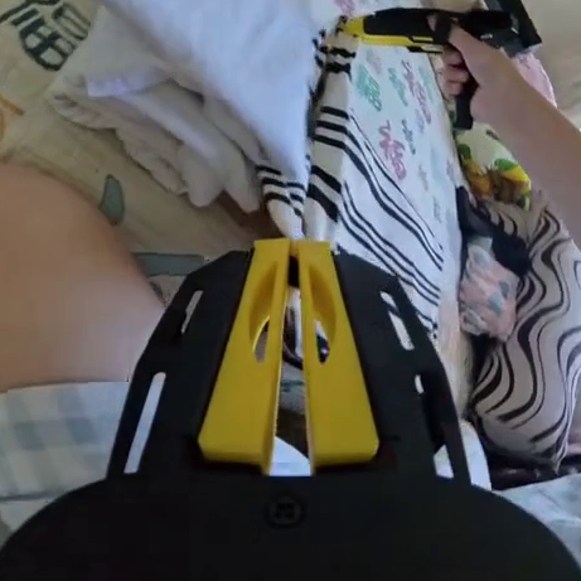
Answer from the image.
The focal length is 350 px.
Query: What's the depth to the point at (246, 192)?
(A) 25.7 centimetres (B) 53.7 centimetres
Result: A
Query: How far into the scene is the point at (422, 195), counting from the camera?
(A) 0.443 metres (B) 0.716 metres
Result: B
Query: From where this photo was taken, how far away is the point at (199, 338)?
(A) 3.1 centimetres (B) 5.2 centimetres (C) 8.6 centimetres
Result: C
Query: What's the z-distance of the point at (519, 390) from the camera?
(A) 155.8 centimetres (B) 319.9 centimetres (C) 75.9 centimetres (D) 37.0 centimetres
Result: C
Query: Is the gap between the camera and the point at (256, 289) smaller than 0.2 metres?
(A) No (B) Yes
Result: B
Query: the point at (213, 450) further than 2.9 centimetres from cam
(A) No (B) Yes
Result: B
